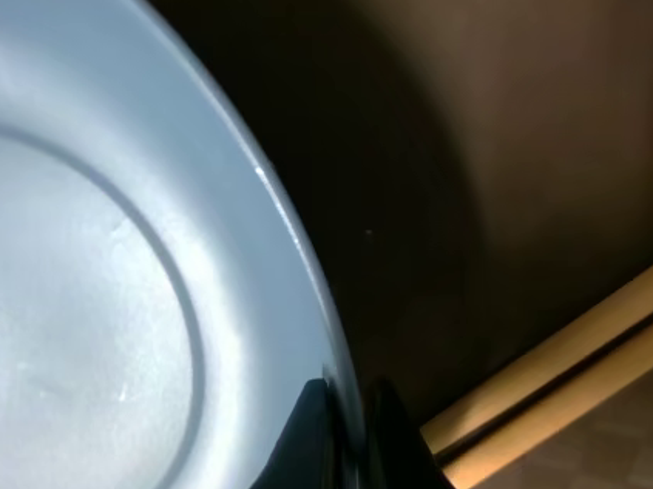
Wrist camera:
Between pixel (414, 57) and pixel (491, 386), how far is it (centimeters)? Return JSON.
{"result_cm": 7.8}
Between pixel (22, 37) and pixel (148, 377), how far is it (centimeters)? Return JSON.
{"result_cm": 8.1}
Between pixel (16, 354) and pixel (571, 349), how far is it (centimeters)? Return JSON.
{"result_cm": 13.5}
Pixel (16, 354) and pixel (565, 3): which of them is farther from the lens? Return JSON.
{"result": "pixel (16, 354)"}
Does pixel (414, 57) lie farther from the camera than pixel (148, 377)? Return JSON.
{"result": false}
From this vantage point, how far off is pixel (571, 349) (centimeters)? Return JSON.
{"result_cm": 11.3}
